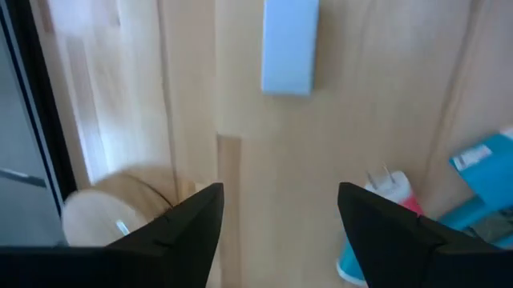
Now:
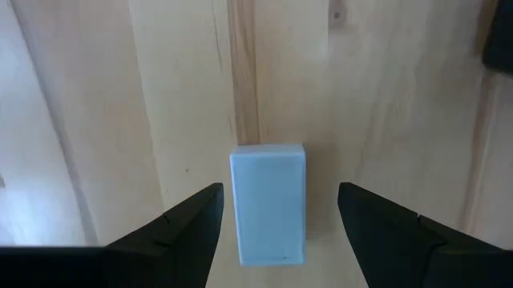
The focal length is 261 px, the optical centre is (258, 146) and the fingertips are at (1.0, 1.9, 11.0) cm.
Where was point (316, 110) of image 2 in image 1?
out of view
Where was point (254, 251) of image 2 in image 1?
[273, 80]
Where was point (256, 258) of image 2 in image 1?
[273, 86]
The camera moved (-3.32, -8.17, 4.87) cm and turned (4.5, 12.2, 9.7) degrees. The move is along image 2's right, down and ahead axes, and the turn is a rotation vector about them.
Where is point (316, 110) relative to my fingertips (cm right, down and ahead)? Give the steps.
In image 1: out of view, so can't triangulate
Estimated depth ≈ 12.5 cm
Right of the camera = (x - centre x) · depth / focal length = (316 - 258) · 12.5 / 261 = 2.8 cm
Down from the camera = (y - centre y) · depth / focal length = (110 - 146) · 12.5 / 261 = -1.7 cm
From the fingertips = (right, down, depth) - fingertips = (2.8, -1.7, 12.5) - (1.0, 1.9, 11.0) = (1.8, -3.6, 1.5) cm
Is that point where the fingertips would close? no
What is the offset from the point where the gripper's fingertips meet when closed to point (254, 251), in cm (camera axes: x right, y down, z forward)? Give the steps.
In image 1: (273, 80)
Lens distortion: small
Without the rotation = (273, 80) rotated by (-4.5, -12.2, -9.7) degrees = (208, 104)
Disparity in y = 104 - 251 = -147 px
Pixels from centre = 104 - 146 = -42 px
Depth = (focal length · move down - pixels from centre · move ahead) / disparity = (261 · (-8.17) - (-42) · 4.87) / (-147) = (-2132.37 - (-204.54)) / (-147) = -1927.83 / (-147) = 13.1 cm
Right of the camera = (x - centre x) · depth / focal length = (254 - 258) · 13.1 / 261 = -0.2 cm
Down from the camera = (y - centre y) · depth / focal length = (251 - 146) · 13.1 / 261 = 5.3 cm
From the fingertips = (right, down, depth) - fingertips = (-0.2, 5.3, 13.1) - (1.0, 1.9, 11.0) = (-1.2, 3.4, 2.1) cm
Is that point where the fingertips would close? no
